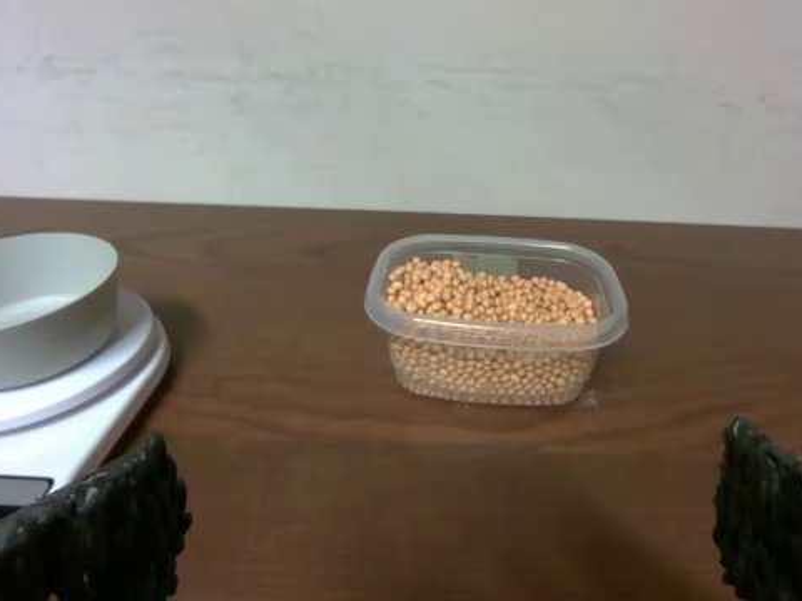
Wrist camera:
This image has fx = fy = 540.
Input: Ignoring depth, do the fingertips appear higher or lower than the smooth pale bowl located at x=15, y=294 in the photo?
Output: In the photo, the fingertips appear lower than the smooth pale bowl located at x=15, y=294.
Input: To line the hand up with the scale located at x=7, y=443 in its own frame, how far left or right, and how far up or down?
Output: It's 9.1 in left and 4.7 in down in the gripper's frame.
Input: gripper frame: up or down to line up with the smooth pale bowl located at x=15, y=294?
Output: It's down.
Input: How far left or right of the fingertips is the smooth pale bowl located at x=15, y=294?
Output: It comes to 11.0 in left.
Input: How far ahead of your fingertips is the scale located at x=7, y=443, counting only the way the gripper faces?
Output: That'd be 6.1 in.
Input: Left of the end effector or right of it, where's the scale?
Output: Left, I think.
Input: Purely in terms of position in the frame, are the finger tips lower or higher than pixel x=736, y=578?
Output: The finger tips are higher in the frame.
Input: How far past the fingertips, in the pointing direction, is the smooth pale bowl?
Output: Something like 9.7 in.
